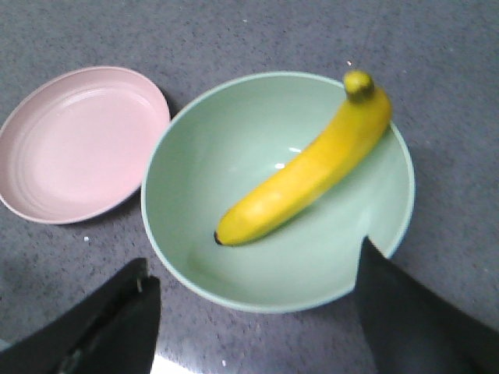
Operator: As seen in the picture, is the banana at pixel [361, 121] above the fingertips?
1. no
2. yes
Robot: 2
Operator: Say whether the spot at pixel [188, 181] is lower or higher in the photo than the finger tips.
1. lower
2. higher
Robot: 2
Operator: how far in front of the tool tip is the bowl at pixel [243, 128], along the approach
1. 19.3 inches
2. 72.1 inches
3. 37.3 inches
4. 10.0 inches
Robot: 4
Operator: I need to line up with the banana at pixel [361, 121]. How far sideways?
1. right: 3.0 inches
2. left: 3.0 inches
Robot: 1
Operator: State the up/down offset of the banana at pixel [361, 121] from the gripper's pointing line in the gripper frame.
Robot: Up: 0.5 inches
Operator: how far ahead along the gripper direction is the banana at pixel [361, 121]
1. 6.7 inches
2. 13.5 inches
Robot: 1
